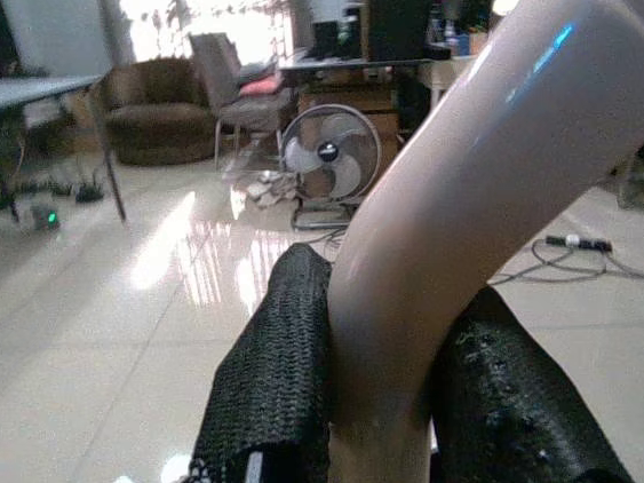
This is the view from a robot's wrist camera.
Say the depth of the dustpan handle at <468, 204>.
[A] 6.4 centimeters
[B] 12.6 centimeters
A

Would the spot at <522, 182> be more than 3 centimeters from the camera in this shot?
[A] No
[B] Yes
B

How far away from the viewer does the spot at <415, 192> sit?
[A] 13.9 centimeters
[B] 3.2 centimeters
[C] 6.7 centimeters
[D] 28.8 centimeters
C

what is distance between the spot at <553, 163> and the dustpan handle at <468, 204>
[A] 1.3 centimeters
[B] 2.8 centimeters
A

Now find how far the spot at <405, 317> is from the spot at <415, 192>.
1.8 centimeters

